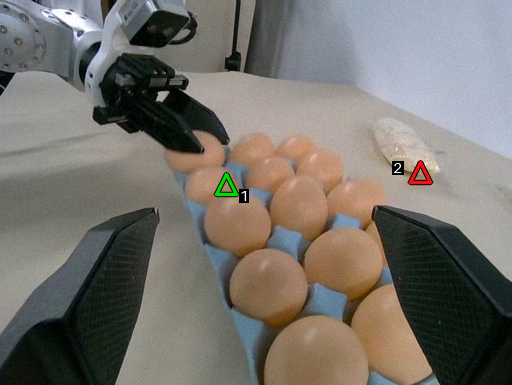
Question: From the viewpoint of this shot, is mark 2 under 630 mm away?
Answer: Yes

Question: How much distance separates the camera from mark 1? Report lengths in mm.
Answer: 237 mm

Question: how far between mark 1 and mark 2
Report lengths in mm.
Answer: 300 mm

